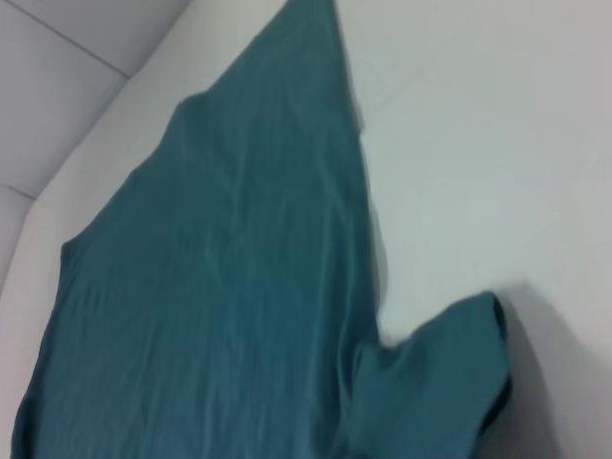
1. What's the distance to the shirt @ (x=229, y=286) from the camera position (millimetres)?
The camera is 441 millimetres from the shirt @ (x=229, y=286).
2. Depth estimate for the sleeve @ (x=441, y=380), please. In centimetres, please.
25.0 centimetres or so.
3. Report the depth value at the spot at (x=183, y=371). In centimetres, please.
Depth: 44.0 centimetres.
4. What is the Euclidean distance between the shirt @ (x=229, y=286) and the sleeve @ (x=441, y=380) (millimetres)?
That's roughly 223 millimetres.
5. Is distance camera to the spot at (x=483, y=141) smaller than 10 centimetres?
No
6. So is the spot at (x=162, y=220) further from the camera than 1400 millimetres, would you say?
No
